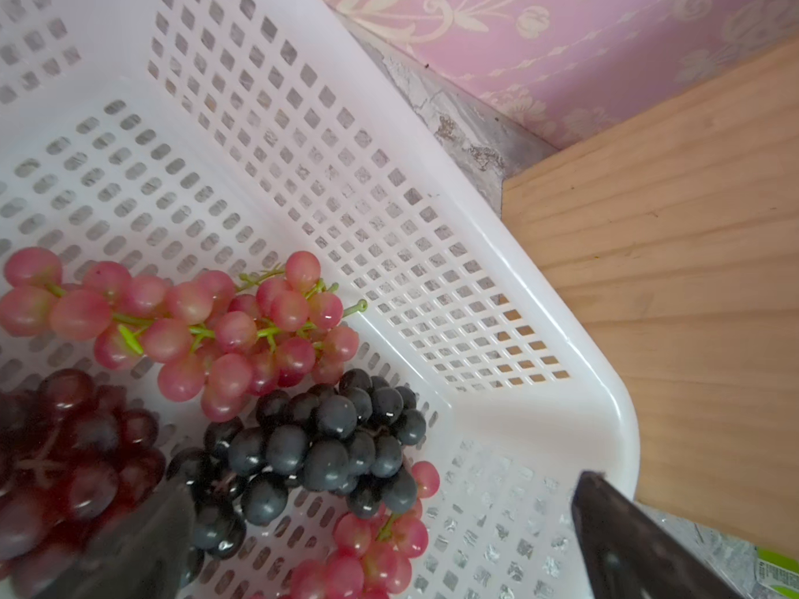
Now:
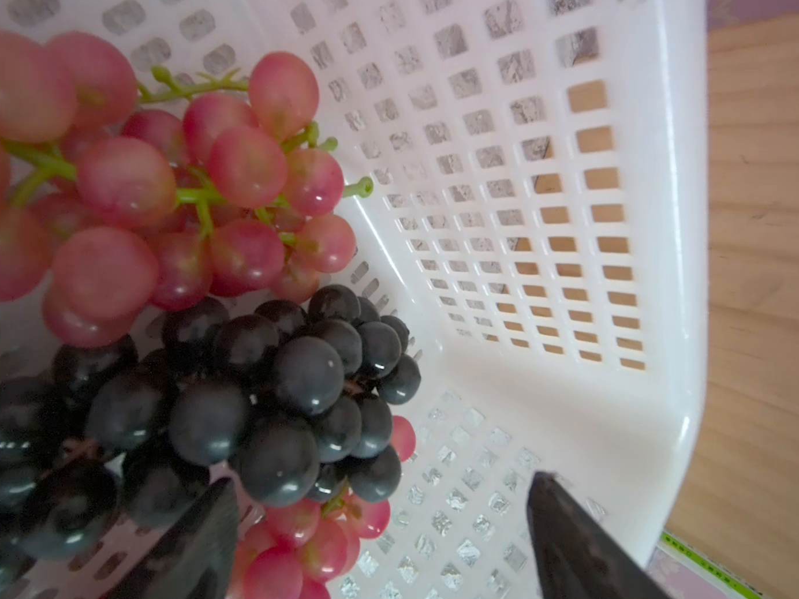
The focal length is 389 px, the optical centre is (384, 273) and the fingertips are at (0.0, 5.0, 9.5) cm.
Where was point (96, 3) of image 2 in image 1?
[212, 253]
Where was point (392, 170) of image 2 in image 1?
[375, 290]
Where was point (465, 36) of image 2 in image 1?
[382, 219]
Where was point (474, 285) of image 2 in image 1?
[449, 350]
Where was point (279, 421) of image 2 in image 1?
[321, 441]
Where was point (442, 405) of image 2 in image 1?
[462, 452]
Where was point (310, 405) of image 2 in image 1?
[337, 432]
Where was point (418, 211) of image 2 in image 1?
[398, 311]
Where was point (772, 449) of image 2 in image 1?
[683, 413]
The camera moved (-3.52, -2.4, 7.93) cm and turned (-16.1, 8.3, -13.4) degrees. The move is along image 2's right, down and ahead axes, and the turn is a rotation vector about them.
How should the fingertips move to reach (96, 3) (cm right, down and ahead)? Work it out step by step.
In image 1: (212, 253)
Lens distortion: small, but non-square pixels can throw off triangulation
Depth ≈ 10.0 cm
Right of the camera ≈ -7.4 cm
Down from the camera ≈ -6.5 cm
From the fingertips = (right, down, depth) − fingertips = (-7.4, -6.5, 10.0) − (0.0, 5.0, 9.5) = (-7.4, -11.5, 0.5) cm
Would closing now pinch that exact spot? no
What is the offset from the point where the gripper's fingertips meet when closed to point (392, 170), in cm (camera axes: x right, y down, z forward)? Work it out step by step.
In image 1: (375, 290)
Lens distortion: small
Without the rotation = (375, 290) rotated by (16.1, -8.3, 13.4) degrees = (326, 170)
Shift in x = 326 − 392 = -66 px
Pixels from centre = 326 − 384 = -58 px
Depth = (focal length × move right − pixels from centre × move ahead) ÷ shift = (389 × (-3.52) − (-58) × 7.93) ÷ (-66) = (-1369.28 − (-459.94)) ÷ (-66) = -909.34 ÷ (-66) = 13.8 cm
Right of the camera ≈ 0.3 cm
Down from the camera ≈ -3.4 cm
From the fingertips = (right, down, depth) − fingertips = (0.3, -3.4, 13.8) − (0.0, 5.0, 9.5) = (0.3, -8.4, 4.3) cm
Would closing now pinch that exact spot? no
